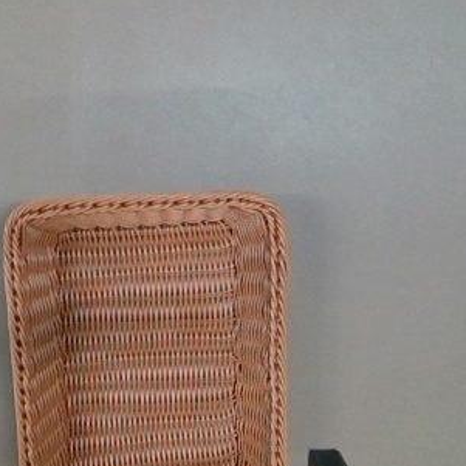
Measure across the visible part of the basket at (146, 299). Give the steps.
Actual size ≈ 24.1 cm
Edges: (15, 380), (284, 371)
Size in the image = √((284 - 15)² + (380 - 371)²) = 269 px
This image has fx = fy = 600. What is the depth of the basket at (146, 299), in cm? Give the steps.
Distance from the camera = focal length × actual size / size in the image = 600 × 24.1 / 269 = 53.8 cm
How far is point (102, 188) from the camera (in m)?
0.565
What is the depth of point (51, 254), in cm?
56.3
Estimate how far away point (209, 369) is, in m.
0.590
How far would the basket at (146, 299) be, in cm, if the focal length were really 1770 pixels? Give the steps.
Distance from the camera = focal length × actual size / size in the image = 1770 × 24.1 / 269 = 158.6 cm
